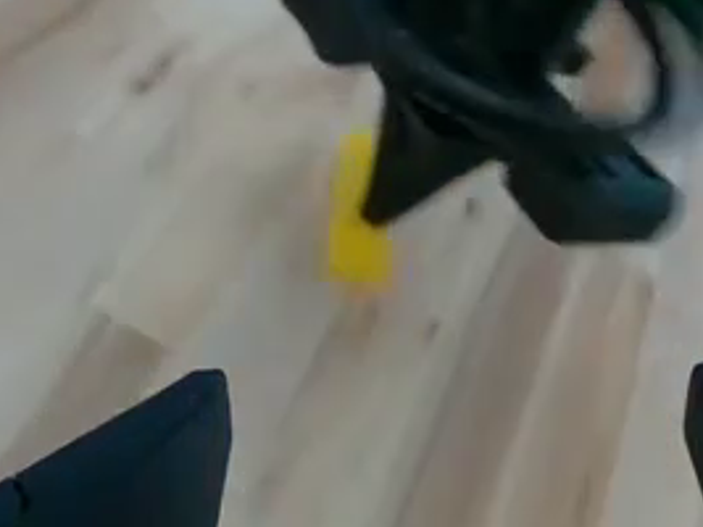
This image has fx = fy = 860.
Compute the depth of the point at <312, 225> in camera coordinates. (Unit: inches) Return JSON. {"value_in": 14}
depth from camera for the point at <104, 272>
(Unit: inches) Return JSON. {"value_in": 13}
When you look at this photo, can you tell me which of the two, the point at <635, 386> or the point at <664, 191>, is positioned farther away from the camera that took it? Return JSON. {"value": "point at <635, 386>"}
